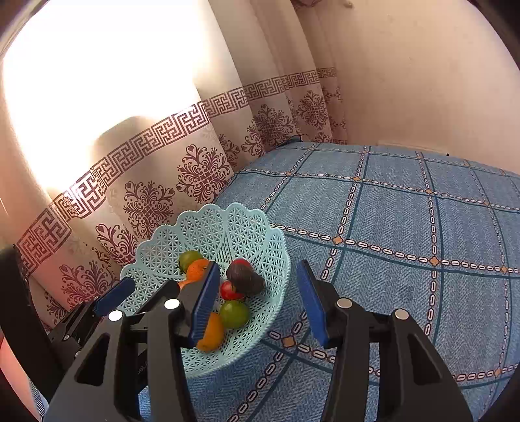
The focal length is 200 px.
[request] how wide would u say the dark brown wrinkled round fruit is
(Unit: millimetres)
[reply] 26 mm
